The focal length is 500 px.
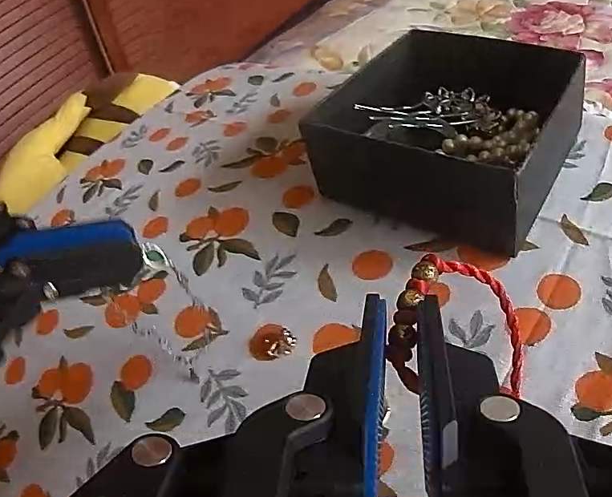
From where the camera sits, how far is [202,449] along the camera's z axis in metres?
0.081

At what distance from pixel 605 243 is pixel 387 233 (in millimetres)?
117

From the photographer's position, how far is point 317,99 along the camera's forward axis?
39.2cm

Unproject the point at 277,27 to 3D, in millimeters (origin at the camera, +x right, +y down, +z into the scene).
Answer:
(-90, -574, 1213)

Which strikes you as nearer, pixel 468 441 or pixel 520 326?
pixel 468 441

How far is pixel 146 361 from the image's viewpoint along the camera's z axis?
0.252m

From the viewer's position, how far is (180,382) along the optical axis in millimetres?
237

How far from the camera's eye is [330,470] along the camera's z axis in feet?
0.245

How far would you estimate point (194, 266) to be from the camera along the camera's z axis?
0.292m

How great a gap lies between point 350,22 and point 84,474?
41.55 inches

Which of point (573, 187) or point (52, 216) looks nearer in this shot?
point (573, 187)

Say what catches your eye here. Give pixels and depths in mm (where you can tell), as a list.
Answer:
- yellow plush toy [82,129]: 639 mm
- black open box [444,138]: 286 mm
- gold ring [273,340]

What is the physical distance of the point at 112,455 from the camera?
0.216 meters

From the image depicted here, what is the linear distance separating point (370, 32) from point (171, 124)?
28.89 inches

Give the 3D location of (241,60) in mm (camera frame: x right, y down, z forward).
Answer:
(-173, -457, 1161)

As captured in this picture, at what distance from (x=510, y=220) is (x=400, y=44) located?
0.163 m

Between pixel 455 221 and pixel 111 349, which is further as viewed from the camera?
pixel 111 349

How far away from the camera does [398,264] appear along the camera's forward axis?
0.251 metres
